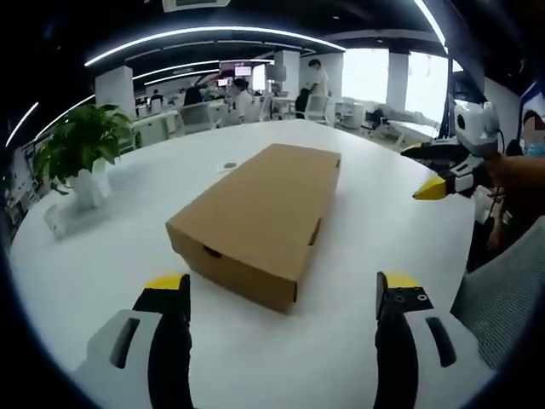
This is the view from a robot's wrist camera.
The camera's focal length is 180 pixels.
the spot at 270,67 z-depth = 3.1 metres
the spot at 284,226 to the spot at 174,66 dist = 6.9 metres
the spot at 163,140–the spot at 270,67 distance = 2.5 metres
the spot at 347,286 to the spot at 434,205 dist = 0.4 metres
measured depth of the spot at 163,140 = 2.5 metres
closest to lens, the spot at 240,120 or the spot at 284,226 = the spot at 284,226
